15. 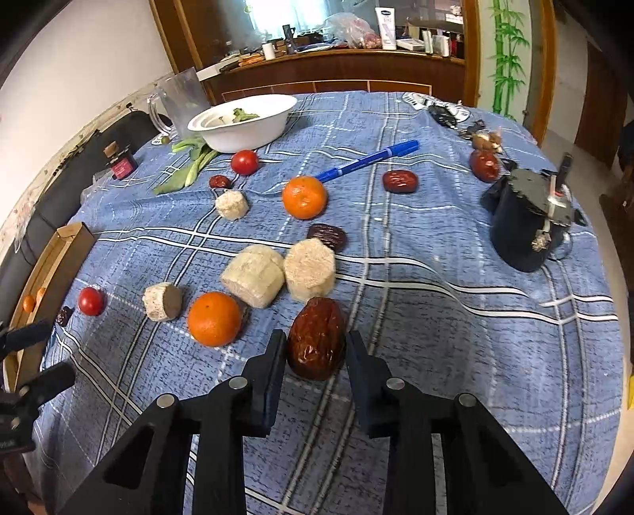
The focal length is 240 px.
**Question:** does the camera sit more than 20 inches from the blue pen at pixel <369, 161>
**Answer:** No

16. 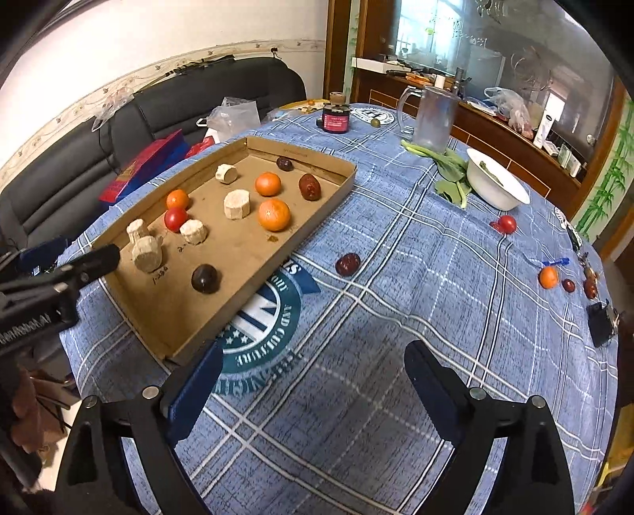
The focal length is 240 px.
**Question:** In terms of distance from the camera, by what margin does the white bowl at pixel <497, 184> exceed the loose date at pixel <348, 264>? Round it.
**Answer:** 2 inches

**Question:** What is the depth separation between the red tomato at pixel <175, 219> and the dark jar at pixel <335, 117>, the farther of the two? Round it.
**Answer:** 7 inches

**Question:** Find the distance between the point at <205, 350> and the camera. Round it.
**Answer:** 4 inches

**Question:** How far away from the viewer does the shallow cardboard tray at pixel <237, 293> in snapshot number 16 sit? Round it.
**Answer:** 7 inches

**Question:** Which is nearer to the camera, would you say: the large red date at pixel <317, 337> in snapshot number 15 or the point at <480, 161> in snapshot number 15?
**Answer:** The large red date at pixel <317, 337> in snapshot number 15

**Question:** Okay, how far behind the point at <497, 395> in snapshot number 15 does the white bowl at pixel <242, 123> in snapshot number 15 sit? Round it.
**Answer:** 5 inches

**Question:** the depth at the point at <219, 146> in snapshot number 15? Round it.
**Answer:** 10 inches

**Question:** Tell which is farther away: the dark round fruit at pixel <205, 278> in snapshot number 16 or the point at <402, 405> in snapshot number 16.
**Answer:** The dark round fruit at pixel <205, 278> in snapshot number 16

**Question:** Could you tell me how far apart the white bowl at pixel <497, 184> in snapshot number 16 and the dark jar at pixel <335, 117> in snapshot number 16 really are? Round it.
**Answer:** 13 inches

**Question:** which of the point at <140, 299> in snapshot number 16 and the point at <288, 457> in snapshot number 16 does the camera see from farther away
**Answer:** The point at <140, 299> in snapshot number 16

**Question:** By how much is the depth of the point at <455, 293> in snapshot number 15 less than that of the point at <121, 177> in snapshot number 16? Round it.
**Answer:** 19 inches

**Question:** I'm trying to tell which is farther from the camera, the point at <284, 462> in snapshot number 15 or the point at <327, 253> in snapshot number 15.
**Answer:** The point at <327, 253> in snapshot number 15

